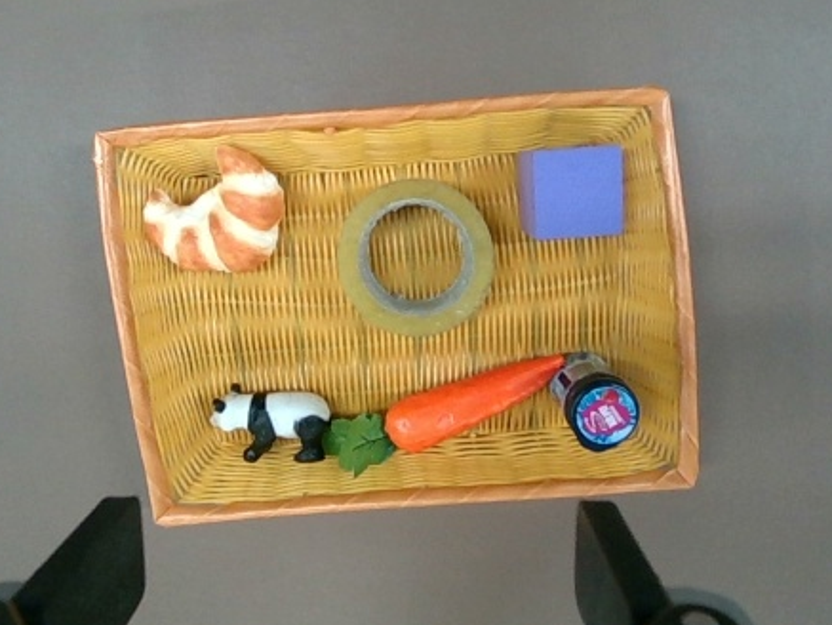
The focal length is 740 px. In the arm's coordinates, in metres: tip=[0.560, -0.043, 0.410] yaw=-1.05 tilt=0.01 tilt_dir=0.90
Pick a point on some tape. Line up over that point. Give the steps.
Tape: at (393, 313)
Spot straight below the gripper: (394, 314)
Gap right in the picture ≈ -0.002 m
Gap up in the picture ≈ 0.001 m
Picture right, in the arm's axes = (cos(yaw), sin(yaw)) = (cos(-1.05), sin(-1.05)) = (0.498, -0.867)
Picture up, in the arm's axes = (-sin(yaw), cos(yaw)) = (0.867, 0.498)
Move = gap right × picture right + gap up × picture up = -0.002 × (0.498, -0.867) + 0.001 × (0.867, 0.498) = (0.000, 0.002) m
Target = tip + move = (0.560, -0.043) + (0.000, 0.002) = (0.560, -0.041) m
Distance to move = √(0.000² + 0.002²) = 0.002 m
Lined up before the move (within 0.02 m)? 0.002 < 0.02, so yes
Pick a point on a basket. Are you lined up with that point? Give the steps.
Basket: at (275, 328)
Spot straight below the gripper: (394, 314)
Gap right in the picture ≈ -0.095 m
Gap up in the picture ≈ -0.016 m
Picture right, in the arm's axes = (cos(yaw), sin(yaw)) = (cos(-1.05), sin(-1.05)) = (0.498, -0.867)
Picture up, in the arm's axes = (-sin(yaw), cos(yaw)) = (0.867, 0.498)
Move = gap right × picture right + gap up × picture up = -0.095 × (0.498, -0.867) + (-0.016) × (0.867, 0.498) = (-0.061, 0.074) m
Target = tip + move = (0.560, -0.043) + (-0.061, 0.074) = (0.499, 0.031) m
Distance to move = √((-0.061)² + 0.074²) = 0.096 m
Lined up (within 0.02 m)? 0.096 ≥ 0.02, so no
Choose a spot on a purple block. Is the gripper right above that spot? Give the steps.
Purple block: at (572, 189)
Spot straight below the gripper: (394, 314)
Gap right in the picture ≈ 0.122 m
Gap up in the picture ≈ 0.086 m
Picture right, in the arm's axes = (cos(yaw), sin(yaw)) = (cos(-1.05), sin(-1.05)) = (0.498, -0.867)
Picture up, in the arm's axes = (-sin(yaw), cos(yaw)) = (0.867, 0.498)
Move = gap right × picture right + gap up × picture up = 0.122 × (0.498, -0.867) + 0.086 × (0.867, 0.498) = (0.135, -0.063) m
Target = tip + move = (0.560, -0.043) + (0.135, -0.063) = (0.695, -0.106) m
Distance to move = √(0.135² + (-0.063)²) = 0.149 m
Lined up (within 0.02 m)? 0.149 ≥ 0.02, so no
